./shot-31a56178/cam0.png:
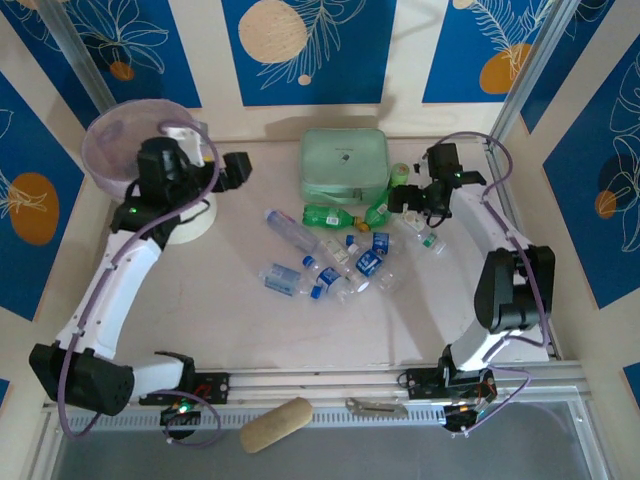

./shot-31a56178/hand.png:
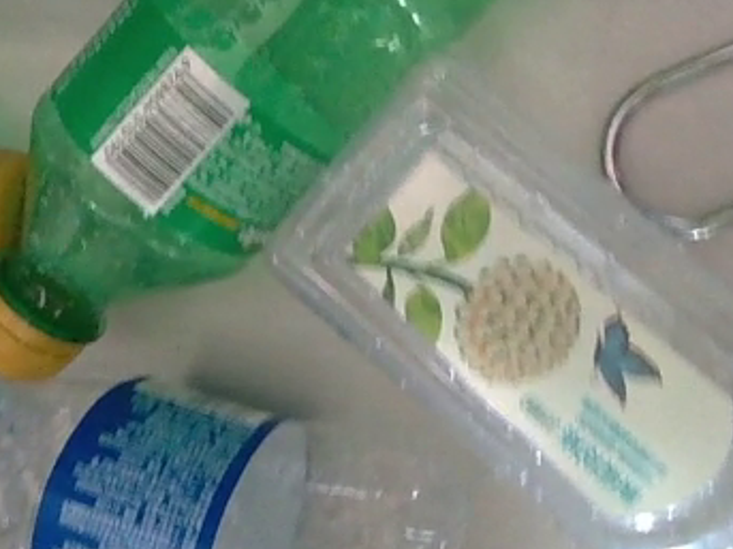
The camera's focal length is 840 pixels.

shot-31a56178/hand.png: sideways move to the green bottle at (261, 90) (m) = 0.027 to the left
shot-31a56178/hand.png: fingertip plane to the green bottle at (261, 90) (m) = 0.088
